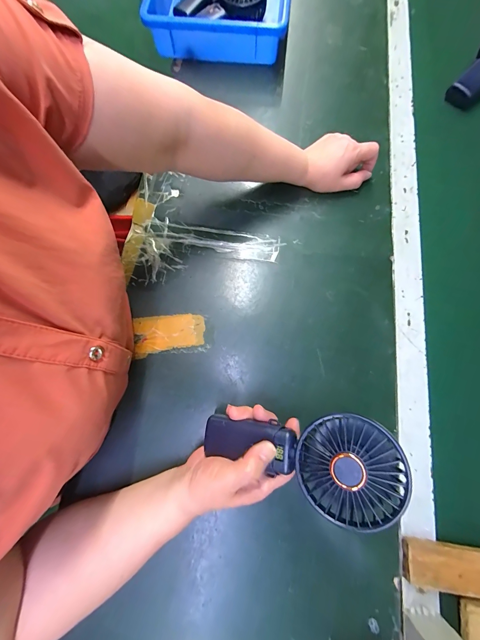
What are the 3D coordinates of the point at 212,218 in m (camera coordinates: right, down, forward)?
(-0.043, -0.157, 0.424)

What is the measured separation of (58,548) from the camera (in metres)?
0.260

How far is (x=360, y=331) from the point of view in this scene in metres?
0.361

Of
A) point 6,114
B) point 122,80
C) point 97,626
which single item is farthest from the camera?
point 97,626

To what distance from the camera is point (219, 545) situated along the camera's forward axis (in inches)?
12.44

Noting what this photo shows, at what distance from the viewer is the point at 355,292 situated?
37.7 centimetres

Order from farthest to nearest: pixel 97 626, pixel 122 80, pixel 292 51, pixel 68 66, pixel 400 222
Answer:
pixel 292 51, pixel 400 222, pixel 97 626, pixel 122 80, pixel 68 66

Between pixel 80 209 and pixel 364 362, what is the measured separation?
348 mm

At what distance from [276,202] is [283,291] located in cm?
14.9

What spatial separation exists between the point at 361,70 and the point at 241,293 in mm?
475

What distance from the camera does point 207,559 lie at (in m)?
0.309

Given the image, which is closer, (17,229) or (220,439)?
(17,229)

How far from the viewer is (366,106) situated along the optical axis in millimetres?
474

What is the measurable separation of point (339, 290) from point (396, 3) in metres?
0.651

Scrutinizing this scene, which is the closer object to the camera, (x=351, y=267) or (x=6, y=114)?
(x=6, y=114)

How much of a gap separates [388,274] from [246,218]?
22.3 centimetres

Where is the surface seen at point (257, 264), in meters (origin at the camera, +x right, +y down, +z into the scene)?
(0.026, -0.081, 0.401)

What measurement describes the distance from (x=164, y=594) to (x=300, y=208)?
518mm

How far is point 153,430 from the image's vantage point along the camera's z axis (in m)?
0.343

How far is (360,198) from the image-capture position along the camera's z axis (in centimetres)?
43.0

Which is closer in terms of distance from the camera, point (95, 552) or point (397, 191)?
point (95, 552)

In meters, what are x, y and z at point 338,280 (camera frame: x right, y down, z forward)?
(0.139, -0.056, 0.387)

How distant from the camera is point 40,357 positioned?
0.192 m
